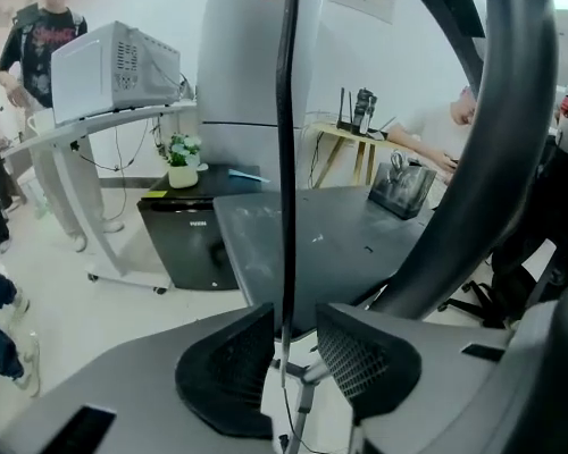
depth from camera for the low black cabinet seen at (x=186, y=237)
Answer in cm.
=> 57.1 centimetres.
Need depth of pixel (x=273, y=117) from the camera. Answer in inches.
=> 29.4 inches.
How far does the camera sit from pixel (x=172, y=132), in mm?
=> 1196 millimetres.
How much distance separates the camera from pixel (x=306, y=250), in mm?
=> 186 millimetres.
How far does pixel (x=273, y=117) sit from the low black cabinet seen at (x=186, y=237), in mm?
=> 666 millimetres.
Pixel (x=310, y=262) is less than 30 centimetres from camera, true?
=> Yes.
